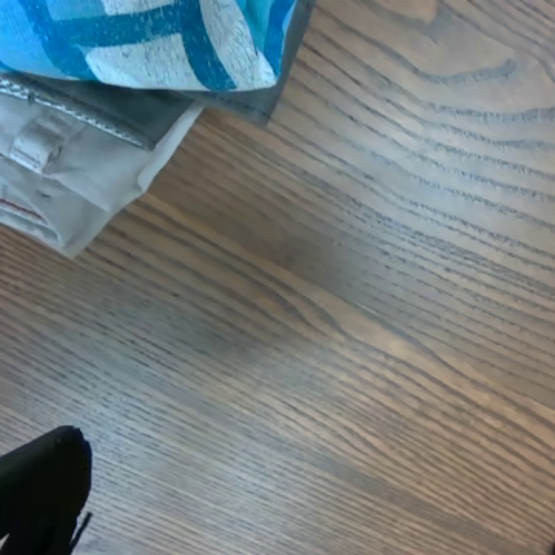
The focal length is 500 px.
Question: In this image, how far are the gripper's fingertips from the blue striped cloth near (113, 37) in mm? Just the number.
Answer: 103

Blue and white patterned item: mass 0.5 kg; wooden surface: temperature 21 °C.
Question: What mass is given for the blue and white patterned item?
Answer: 0.5 kg

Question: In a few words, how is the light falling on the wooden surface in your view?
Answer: Unevenly, with soft bright patches and shadows

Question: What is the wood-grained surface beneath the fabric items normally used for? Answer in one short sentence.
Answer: It looks like a tabletop, which is normally used for putting things on.

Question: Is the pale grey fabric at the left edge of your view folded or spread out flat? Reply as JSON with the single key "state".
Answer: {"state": "folded"}

